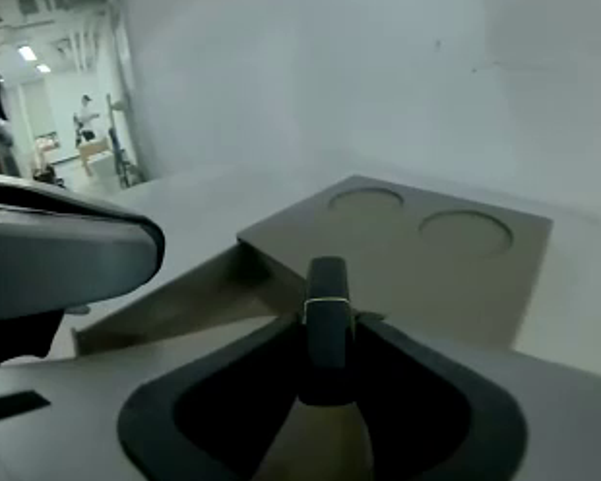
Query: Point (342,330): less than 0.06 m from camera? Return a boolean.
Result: false
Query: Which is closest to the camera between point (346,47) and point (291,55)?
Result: point (346,47)
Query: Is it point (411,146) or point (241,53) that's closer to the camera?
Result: point (411,146)
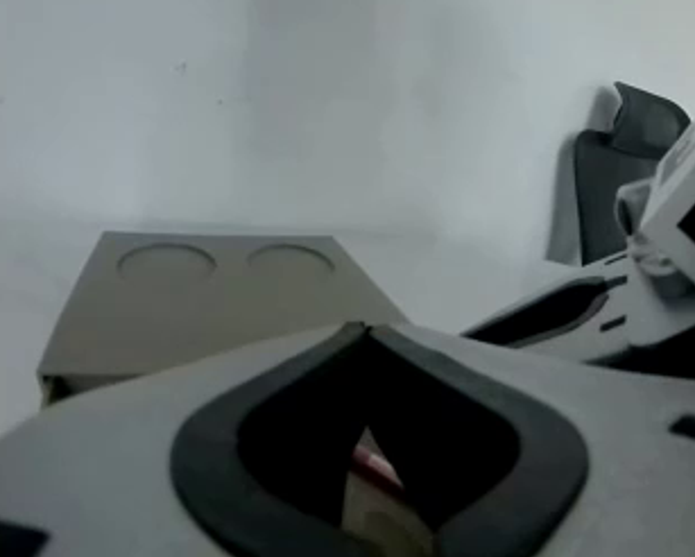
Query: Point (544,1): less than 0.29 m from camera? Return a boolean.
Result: false
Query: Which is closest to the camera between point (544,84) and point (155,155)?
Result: point (155,155)
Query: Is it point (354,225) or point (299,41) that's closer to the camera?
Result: point (299,41)
